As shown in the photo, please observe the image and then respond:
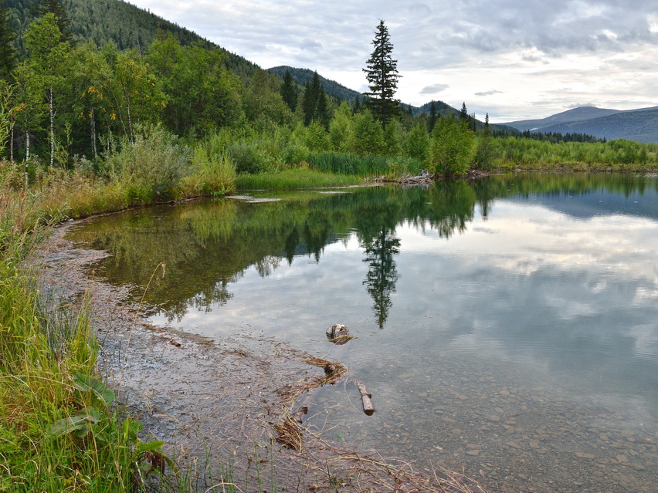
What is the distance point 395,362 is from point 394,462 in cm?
172

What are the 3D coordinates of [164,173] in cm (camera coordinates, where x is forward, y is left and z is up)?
(1903, 679, 299)

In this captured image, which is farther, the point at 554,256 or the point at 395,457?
the point at 554,256

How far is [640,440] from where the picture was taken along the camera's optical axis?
361 centimetres

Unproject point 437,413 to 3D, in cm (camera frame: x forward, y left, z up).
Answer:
(393, -93, -144)

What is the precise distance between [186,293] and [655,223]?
53.0 ft

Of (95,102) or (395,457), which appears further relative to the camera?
(95,102)

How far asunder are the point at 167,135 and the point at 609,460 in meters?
24.1

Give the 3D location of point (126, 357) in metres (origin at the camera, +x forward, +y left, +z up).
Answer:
(4.86, 2.13, -1.17)

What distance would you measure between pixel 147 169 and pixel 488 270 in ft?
47.1

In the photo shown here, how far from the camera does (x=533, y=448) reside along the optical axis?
11.4ft

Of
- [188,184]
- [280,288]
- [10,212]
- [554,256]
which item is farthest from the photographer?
[188,184]

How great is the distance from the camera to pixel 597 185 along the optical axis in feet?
125

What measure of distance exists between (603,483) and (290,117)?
6351cm

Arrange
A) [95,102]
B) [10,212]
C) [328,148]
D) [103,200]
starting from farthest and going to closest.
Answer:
[328,148], [95,102], [103,200], [10,212]

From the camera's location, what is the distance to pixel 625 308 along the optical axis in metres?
6.91

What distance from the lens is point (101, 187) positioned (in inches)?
642

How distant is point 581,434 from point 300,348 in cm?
291

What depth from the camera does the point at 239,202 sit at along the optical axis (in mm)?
21076

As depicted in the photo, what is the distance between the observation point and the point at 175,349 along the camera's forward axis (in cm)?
519

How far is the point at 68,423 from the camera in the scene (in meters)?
2.60

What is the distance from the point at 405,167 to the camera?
40.1m

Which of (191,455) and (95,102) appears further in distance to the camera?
(95,102)
